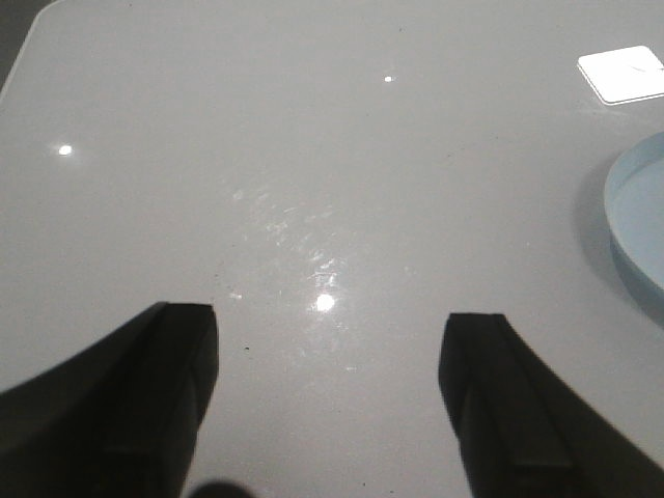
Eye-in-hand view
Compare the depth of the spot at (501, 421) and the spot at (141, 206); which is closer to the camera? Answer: spot at (501, 421)
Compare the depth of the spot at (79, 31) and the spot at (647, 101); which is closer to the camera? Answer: spot at (647, 101)
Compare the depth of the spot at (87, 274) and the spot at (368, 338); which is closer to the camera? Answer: spot at (368, 338)
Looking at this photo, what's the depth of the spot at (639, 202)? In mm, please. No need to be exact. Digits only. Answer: 377
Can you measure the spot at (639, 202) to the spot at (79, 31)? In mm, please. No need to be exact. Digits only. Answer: 671
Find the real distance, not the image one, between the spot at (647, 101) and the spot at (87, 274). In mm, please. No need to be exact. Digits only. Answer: 494
